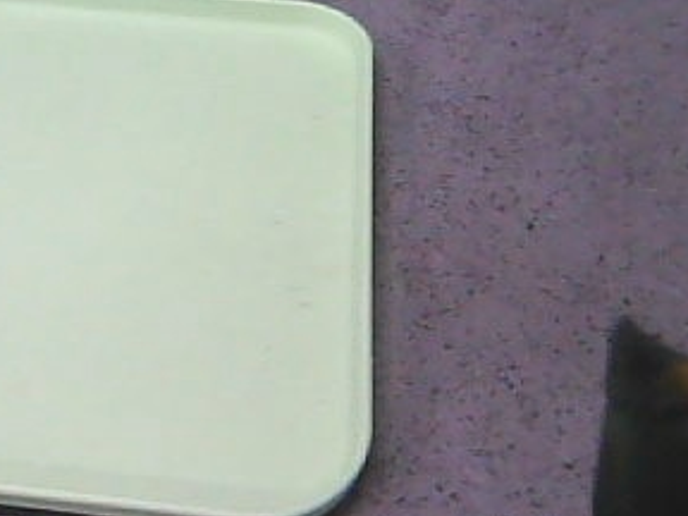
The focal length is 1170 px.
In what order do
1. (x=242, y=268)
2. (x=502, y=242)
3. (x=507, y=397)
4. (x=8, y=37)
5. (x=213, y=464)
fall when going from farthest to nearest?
(x=8, y=37), (x=502, y=242), (x=242, y=268), (x=507, y=397), (x=213, y=464)

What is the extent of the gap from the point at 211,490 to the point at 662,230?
0.20 m

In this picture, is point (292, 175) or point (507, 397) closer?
point (507, 397)

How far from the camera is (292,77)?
0.48 meters

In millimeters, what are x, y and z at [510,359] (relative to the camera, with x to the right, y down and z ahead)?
(52, 31, 389)

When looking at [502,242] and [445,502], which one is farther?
[502,242]

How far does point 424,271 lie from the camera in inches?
16.29

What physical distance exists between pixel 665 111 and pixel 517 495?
20.9cm

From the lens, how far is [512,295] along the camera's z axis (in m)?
0.41

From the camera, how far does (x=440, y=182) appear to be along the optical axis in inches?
17.73

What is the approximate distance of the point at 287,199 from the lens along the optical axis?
1.408 ft

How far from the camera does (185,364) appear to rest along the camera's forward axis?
36.9cm

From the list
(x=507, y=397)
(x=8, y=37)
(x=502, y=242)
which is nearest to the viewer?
(x=507, y=397)

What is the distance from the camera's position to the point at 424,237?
0.43 meters

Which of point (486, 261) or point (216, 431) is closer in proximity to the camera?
point (216, 431)

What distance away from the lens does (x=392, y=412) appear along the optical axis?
368 mm

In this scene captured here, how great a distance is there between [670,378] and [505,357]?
0.28 meters

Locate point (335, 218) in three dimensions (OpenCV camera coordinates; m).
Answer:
(-0.003, -0.014, 0.425)

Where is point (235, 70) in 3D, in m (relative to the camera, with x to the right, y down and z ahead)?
(-0.045, -0.078, 0.485)

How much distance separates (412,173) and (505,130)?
0.05m

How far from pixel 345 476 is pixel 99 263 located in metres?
0.12

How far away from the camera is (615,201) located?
452 mm
